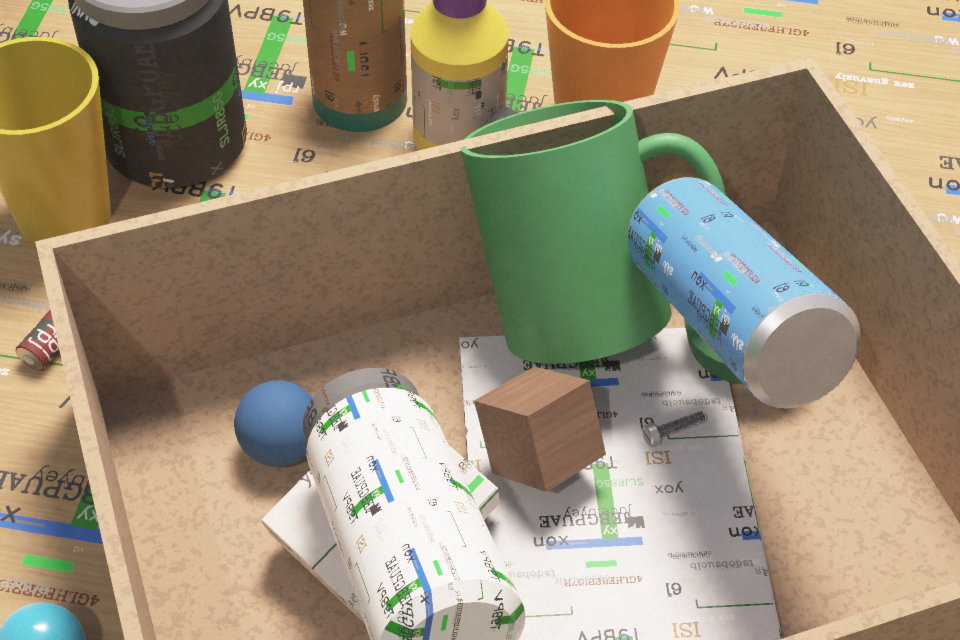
1. how far is the bolt located at (x=670, y=427) from pixel (x=1, y=68) in real life
I need it in centimetres.
40.4
2. Give the 3D distance separating the mug located at (x=572, y=235) and the ball located at (x=273, y=423). I need it in centimetres.
17.0
3. Along the viewing direction, how far away is the mug located at (x=572, y=235)? I need it in centimetres.
71.8
4. how much farther is the ball located at (x=273, y=423) compared to the jar located at (x=405, y=515)
I need it in centimetres.
13.4
5. Along the viewing direction, how far away is pixel (x=773, y=457)? I need it in centimetres.
77.5
6. Report the depth value at the bolt located at (x=670, y=427). I need it in centimetres.
76.2
